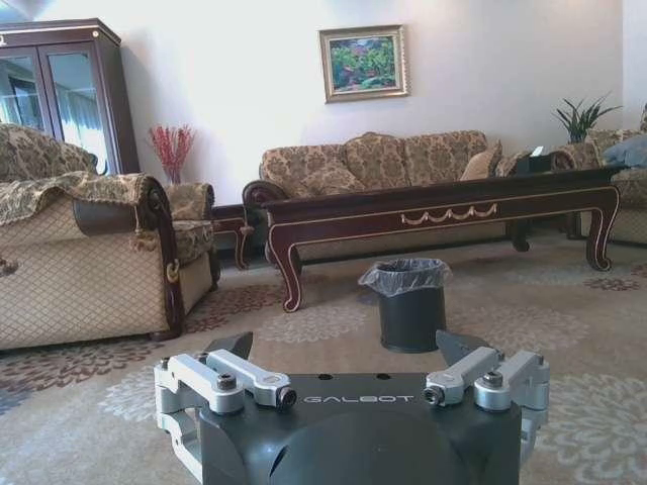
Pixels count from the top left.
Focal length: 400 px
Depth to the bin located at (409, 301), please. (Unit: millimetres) 1214 millimetres or so.
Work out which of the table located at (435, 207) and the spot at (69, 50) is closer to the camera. That's the table located at (435, 207).
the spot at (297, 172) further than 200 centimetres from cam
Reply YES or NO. YES
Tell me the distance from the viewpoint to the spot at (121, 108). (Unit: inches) I'd say 134 inches.
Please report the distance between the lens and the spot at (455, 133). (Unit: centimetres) The spot at (455, 133) sits about 360 centimetres away.
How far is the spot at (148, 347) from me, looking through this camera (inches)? The depth is 61 inches.
